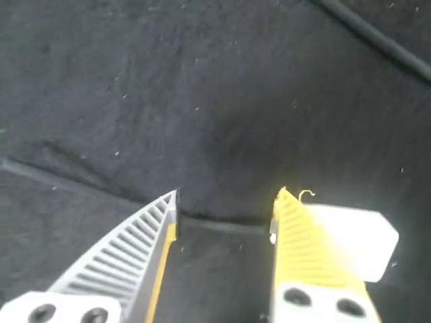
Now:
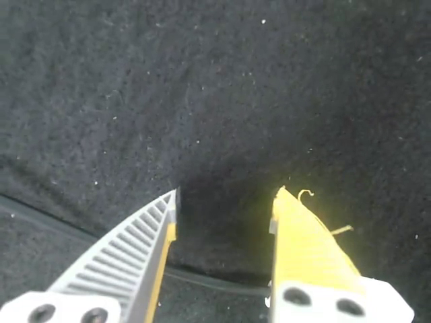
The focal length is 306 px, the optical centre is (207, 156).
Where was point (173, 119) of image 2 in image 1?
[174, 91]
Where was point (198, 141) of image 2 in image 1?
[197, 108]
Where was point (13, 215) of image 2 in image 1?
[54, 188]
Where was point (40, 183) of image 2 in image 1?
[72, 159]
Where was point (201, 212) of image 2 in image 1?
[208, 169]
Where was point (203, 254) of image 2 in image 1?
[214, 203]
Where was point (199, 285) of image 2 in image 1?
[214, 230]
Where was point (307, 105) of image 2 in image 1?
[290, 64]
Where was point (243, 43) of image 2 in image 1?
[226, 15]
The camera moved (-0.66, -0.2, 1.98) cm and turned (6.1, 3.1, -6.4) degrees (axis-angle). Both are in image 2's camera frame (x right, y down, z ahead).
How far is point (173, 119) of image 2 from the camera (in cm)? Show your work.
Match in image 1: (174, 91)
Lens distortion: small
With the camera's turn undone = (174, 91) rotated by (-6.1, -3.1, 6.4) degrees = (163, 120)
Shift in x = 163 - 173 = -10 px
Pixels from centre = 163 - 207 = -44 px
Depth = (focal length * move right - pixels from centre * move ahead) / shift = (306 * (-0.66) - (-44) * 1.98) / (-10) = (-201.96 - (-87.12)) / (-10) = -114.84 / (-10) = 11.5 cm
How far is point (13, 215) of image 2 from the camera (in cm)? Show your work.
Match in image 1: (54, 188)
Lens distortion: small
With the camera's turn undone = (54, 188) rotated by (-6.1, -3.1, 6.4) degrees = (26, 204)
Shift in x = 26 - 13 = 13 px
Pixels from centre = 26 - 207 = -181 px
Depth = (focal length * move right - pixels from centre * move ahead) / shift = (306 * (-0.66) - (-181) * 1.98) / 13 = (-201.96 - (-358.38)) / 13 = 156.42 / 13 = 12.0 cm
